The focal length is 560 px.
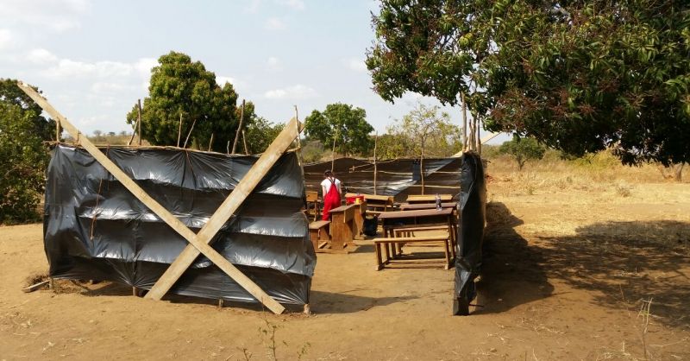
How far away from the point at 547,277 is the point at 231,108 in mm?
22579

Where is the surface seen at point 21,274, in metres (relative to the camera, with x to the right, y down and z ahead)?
(-4.85, 1.41, 8.47)

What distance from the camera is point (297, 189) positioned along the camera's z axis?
6.57 meters

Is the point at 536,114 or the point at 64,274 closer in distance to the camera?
the point at 536,114

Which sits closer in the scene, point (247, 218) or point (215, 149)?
point (247, 218)

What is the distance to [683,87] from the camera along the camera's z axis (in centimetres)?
495

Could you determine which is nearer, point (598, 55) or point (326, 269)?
point (598, 55)

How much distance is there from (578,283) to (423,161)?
8558 millimetres

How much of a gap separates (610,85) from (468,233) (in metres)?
2.25

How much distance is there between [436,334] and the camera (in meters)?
5.77

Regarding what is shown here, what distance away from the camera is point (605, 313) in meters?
6.55

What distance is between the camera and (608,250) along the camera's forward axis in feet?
34.2

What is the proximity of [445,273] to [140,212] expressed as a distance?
4900 mm

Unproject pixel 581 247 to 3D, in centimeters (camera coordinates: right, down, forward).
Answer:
(458, 129, 1091)

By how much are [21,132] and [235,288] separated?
38.7 feet

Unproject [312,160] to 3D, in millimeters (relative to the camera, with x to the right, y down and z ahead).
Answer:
(-1965, -1232, 34250)

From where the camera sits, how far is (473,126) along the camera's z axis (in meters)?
8.79

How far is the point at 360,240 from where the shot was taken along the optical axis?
1342 cm

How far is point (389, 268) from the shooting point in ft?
32.6

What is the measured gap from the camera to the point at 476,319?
6277mm

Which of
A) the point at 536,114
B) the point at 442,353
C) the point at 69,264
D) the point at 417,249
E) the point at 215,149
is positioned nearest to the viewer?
the point at 442,353

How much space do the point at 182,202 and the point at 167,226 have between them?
0.36 meters

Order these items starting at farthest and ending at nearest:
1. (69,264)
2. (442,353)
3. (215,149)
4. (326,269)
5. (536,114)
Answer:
(215,149)
(326,269)
(69,264)
(536,114)
(442,353)
